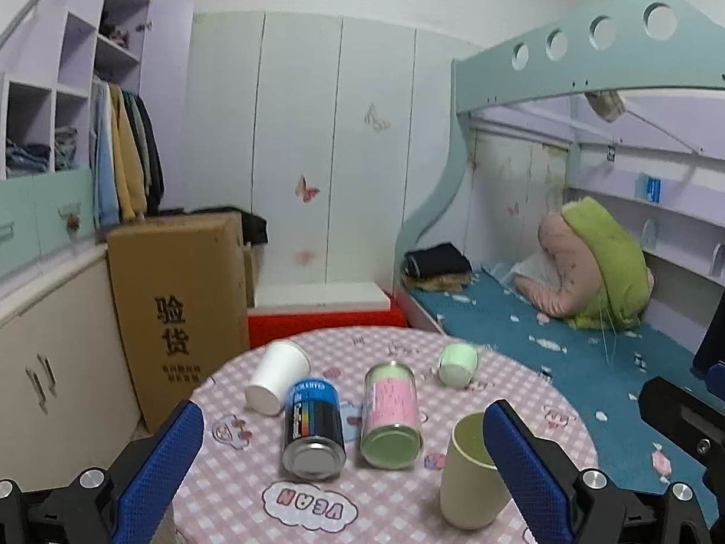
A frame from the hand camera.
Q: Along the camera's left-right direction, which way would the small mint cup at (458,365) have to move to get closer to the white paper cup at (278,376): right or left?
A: left
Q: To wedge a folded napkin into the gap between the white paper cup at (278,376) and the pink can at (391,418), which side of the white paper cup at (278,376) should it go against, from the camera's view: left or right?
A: right
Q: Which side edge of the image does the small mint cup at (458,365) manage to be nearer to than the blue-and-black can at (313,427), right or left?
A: right
